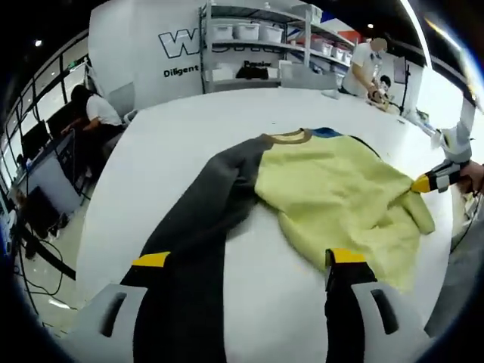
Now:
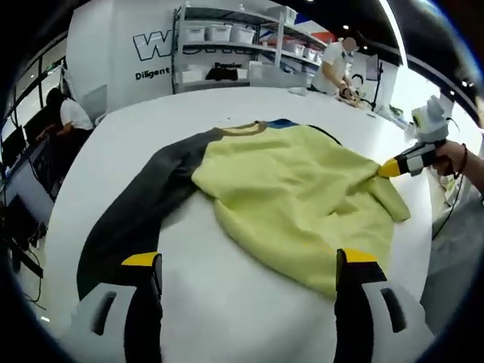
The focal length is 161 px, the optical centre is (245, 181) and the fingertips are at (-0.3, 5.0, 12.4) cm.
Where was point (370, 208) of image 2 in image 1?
[403, 221]
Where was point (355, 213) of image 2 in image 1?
[391, 226]
